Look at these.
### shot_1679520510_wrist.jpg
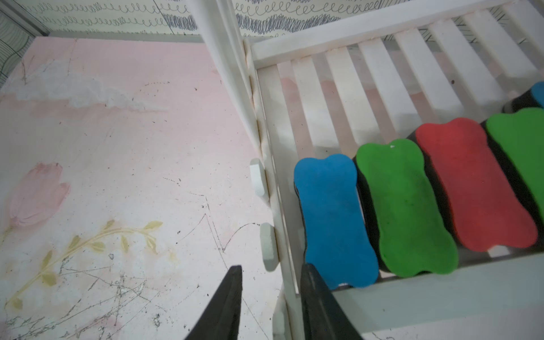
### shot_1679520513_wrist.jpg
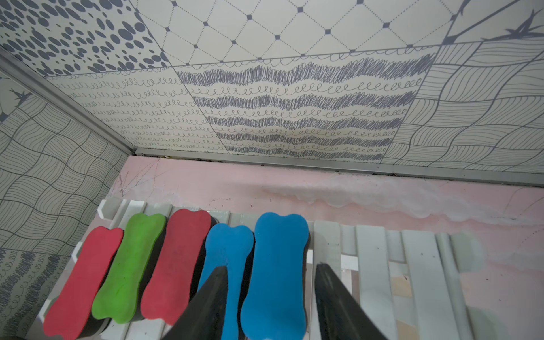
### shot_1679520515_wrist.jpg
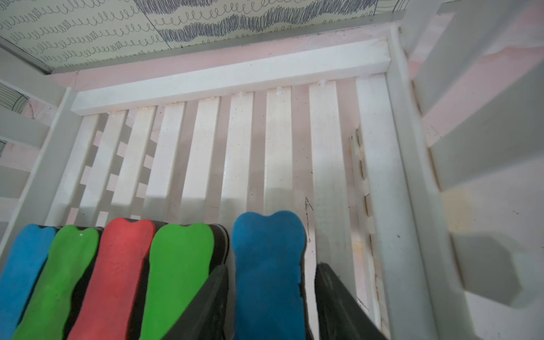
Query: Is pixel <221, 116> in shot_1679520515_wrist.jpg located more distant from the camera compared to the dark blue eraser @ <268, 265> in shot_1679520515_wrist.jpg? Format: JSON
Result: {"result": true}
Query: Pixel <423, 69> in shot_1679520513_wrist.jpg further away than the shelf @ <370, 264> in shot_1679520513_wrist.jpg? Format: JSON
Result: {"result": true}
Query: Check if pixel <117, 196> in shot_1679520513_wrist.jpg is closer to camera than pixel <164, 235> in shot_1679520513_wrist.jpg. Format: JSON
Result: {"result": false}
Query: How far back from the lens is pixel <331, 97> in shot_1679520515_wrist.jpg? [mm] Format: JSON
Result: {"result_mm": 134}
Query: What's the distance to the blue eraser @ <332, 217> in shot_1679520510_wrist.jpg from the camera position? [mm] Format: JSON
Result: {"result_mm": 109}
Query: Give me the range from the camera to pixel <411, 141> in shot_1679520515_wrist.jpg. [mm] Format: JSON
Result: {"result_mm": 103}
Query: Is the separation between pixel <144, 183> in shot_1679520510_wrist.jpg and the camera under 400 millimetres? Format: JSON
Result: {"result": true}
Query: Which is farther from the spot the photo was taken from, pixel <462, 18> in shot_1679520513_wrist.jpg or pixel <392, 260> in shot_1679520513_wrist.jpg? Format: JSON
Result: {"result": "pixel <462, 18> in shot_1679520513_wrist.jpg"}
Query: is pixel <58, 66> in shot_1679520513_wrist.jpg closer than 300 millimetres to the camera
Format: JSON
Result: {"result": false}
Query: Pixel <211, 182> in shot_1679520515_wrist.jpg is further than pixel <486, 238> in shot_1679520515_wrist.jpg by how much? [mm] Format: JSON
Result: {"result_mm": 72}
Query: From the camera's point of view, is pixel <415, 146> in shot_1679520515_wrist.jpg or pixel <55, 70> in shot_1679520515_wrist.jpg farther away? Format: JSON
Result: {"result": "pixel <55, 70> in shot_1679520515_wrist.jpg"}
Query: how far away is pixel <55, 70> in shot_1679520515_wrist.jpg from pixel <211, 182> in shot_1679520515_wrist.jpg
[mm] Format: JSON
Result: {"result_mm": 682}
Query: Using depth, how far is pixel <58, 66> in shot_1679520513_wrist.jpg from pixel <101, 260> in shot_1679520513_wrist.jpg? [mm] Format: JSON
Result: {"result_mm": 499}
